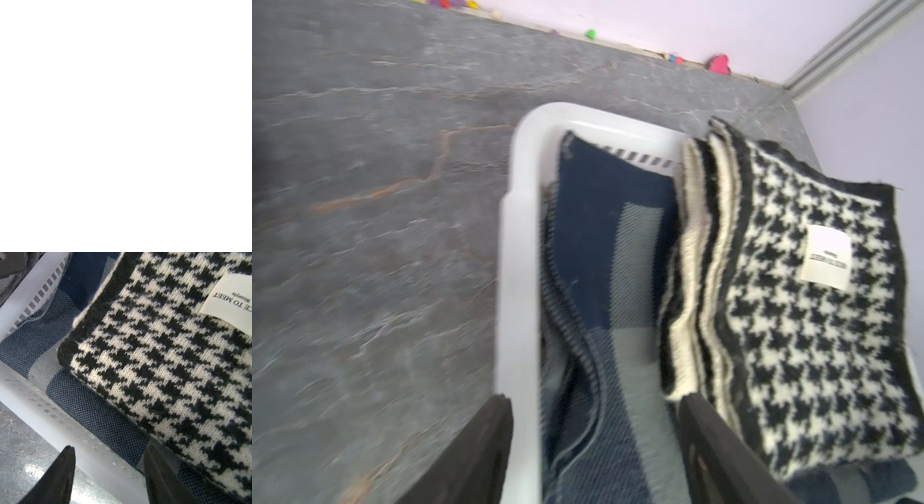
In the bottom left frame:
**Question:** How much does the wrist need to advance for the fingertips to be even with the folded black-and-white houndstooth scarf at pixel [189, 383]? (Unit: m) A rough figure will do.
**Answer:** 0.05

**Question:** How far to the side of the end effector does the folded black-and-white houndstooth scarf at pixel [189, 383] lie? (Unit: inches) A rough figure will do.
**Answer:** 3 to the right

